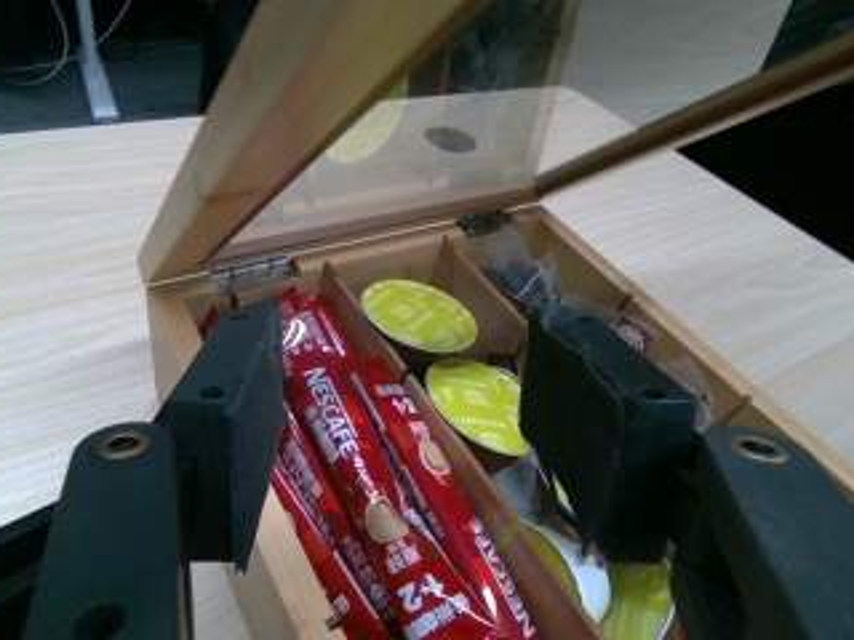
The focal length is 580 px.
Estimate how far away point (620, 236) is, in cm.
47.3
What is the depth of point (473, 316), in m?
0.289
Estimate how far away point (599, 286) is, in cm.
30.5
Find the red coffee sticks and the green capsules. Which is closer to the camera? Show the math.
Red coffee sticks: at (380, 468), depth ≈ 19.1 cm
Green capsules: at (420, 313), depth ≈ 25.4 cm
Depths: 19.1 < 25.4
Closer: red coffee sticks
